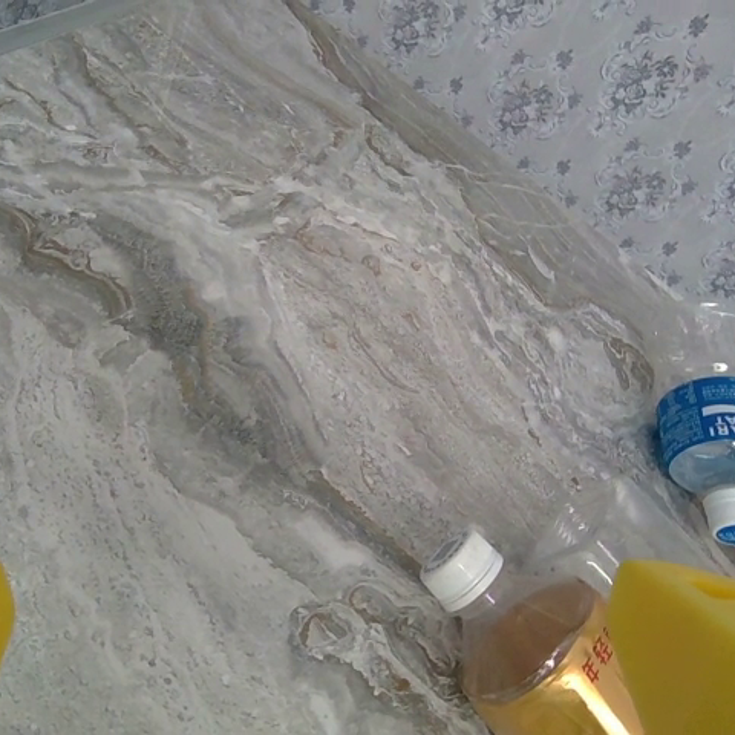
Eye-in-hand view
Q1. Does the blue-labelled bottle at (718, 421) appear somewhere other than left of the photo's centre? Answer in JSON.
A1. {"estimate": "yes"}

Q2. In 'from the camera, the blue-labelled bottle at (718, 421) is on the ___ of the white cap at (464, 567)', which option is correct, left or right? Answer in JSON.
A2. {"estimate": "right"}

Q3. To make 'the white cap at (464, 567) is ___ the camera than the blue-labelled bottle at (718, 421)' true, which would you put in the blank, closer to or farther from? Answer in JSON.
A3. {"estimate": "closer to"}

